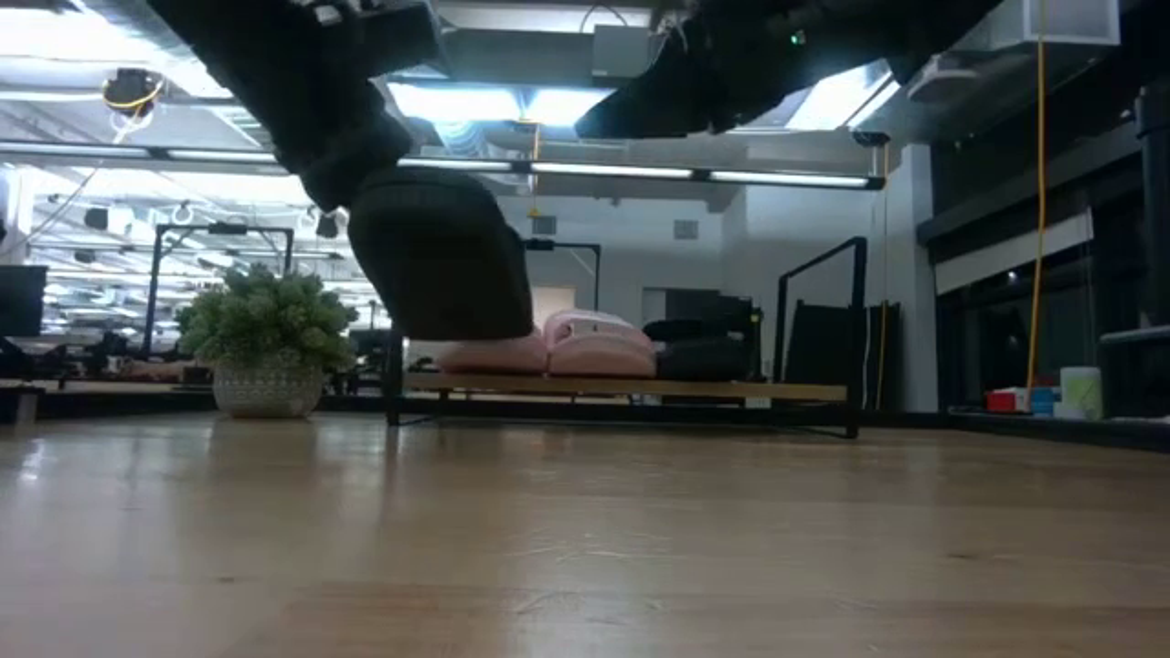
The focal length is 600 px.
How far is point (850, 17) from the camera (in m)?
0.345
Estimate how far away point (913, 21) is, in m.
0.350
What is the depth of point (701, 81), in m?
0.334
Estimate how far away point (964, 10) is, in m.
0.357
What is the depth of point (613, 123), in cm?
36.2
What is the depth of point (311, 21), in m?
0.308
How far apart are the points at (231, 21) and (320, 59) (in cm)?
4.2
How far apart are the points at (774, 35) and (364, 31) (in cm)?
22.9
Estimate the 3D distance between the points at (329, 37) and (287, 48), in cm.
2.1
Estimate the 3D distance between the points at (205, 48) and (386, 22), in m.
0.088
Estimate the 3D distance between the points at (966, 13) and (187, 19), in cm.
42.7
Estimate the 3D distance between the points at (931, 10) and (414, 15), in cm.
31.0
